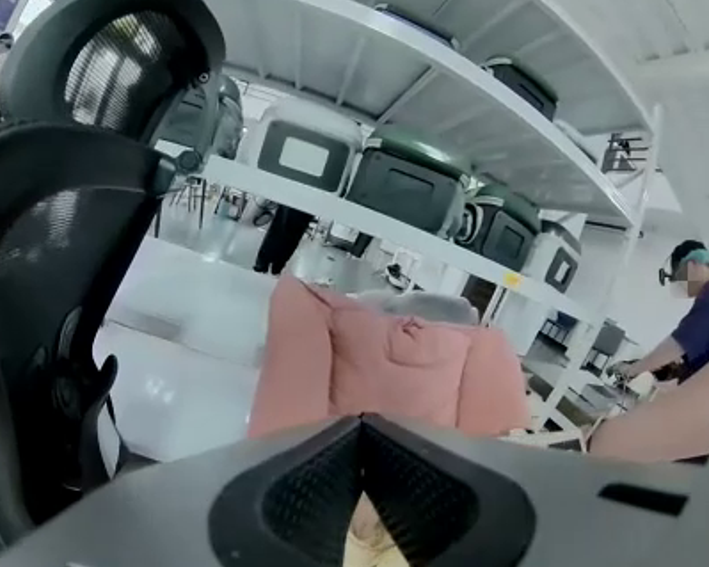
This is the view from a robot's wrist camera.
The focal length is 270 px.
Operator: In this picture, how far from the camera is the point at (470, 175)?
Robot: 24.4in
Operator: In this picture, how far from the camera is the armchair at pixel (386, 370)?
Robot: 19.8in
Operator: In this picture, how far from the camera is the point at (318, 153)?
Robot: 26.3in
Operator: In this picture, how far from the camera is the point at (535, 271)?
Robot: 33.8in
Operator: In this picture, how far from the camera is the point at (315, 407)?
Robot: 16.4in
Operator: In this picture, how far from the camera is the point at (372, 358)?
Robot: 19.5in
